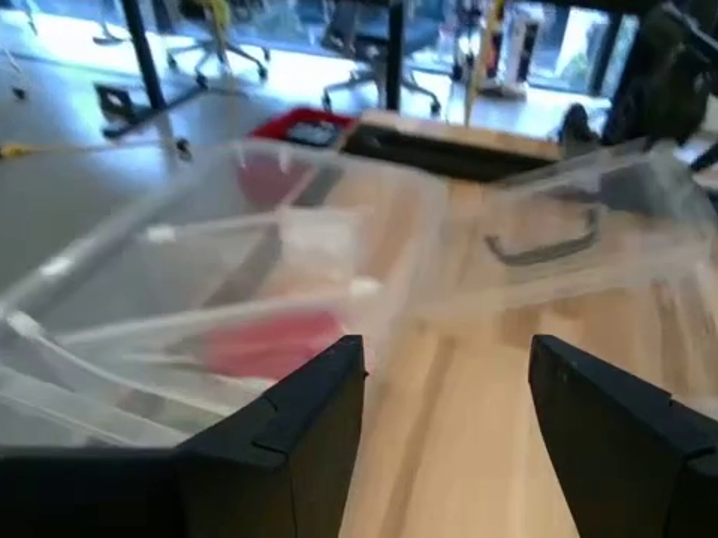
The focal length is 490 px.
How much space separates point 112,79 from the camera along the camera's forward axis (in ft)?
11.164

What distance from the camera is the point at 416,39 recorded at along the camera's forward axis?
2658 millimetres

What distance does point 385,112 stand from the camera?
2.705 ft

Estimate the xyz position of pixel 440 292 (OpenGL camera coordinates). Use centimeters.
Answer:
(8.4, -2.4, -48.8)

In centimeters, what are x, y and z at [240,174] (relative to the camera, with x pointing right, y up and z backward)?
(-8.8, 7.0, -36.6)

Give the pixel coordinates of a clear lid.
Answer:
(581, 224)

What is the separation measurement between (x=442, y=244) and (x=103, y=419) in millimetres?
412

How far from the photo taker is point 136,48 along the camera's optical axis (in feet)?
9.554

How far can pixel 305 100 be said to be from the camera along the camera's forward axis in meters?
3.216

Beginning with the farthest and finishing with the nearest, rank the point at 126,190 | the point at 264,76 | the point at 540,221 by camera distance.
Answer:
the point at 264,76 > the point at 126,190 > the point at 540,221

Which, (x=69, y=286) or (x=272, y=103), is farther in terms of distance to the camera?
(x=272, y=103)

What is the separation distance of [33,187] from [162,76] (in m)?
1.595

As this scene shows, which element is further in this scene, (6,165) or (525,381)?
(6,165)

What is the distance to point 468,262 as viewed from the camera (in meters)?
0.528

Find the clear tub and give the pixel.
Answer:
(178, 320)

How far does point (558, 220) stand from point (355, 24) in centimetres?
250.6

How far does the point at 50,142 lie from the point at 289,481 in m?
3.133

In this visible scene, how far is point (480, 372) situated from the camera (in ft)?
1.343

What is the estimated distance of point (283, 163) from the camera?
0.376 m
